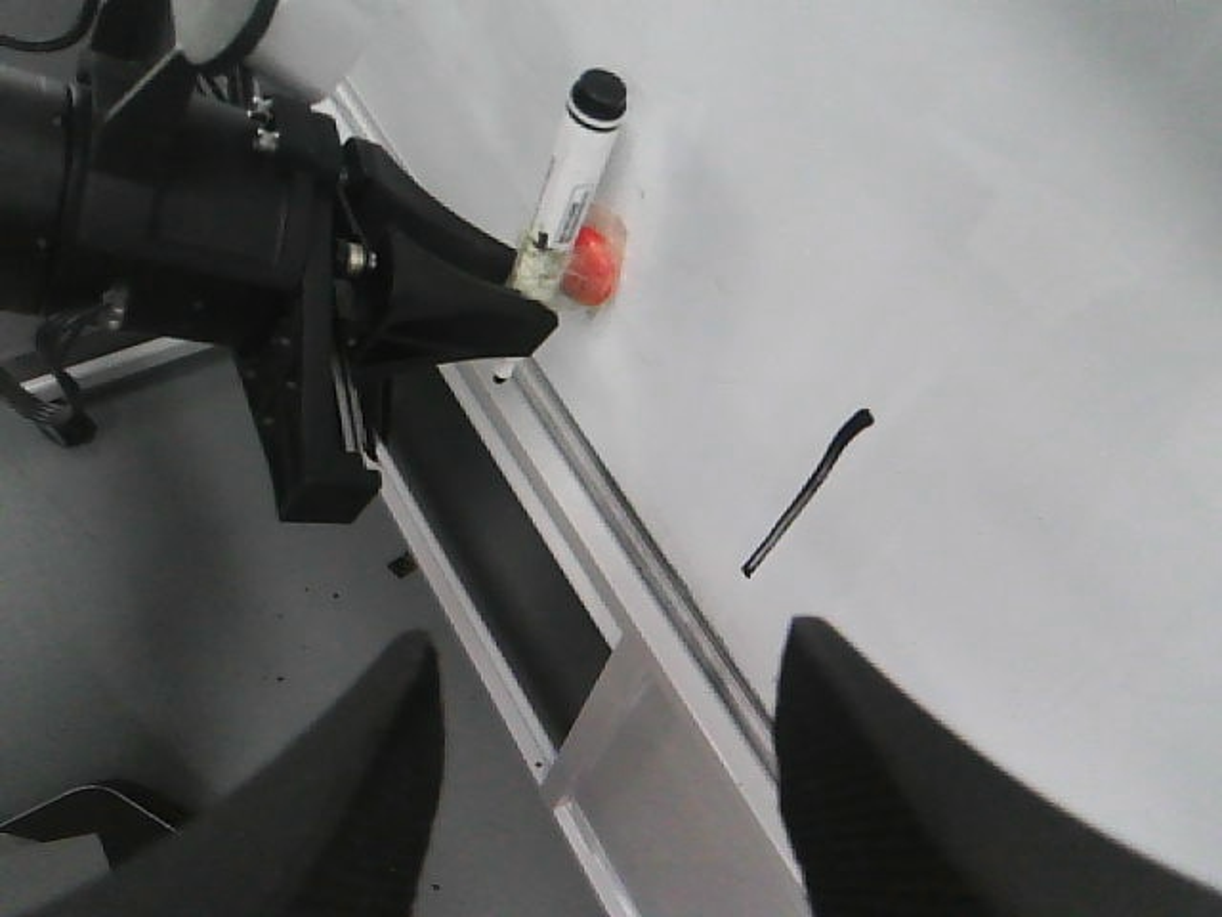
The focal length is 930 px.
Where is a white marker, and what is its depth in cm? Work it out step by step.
Position in the image: (600, 94)
Opposite edges: (546, 177), (594, 193)
Size in the image = √((594 − 546)² + (193 − 177)²) = 51 px
True size ≈ 1.4 cm
Depth = focal length × true size / size in the image = 930 × 1.4 / 51 = 25.5 cm
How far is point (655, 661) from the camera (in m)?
0.39
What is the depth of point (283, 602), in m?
1.21
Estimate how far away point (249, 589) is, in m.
1.21
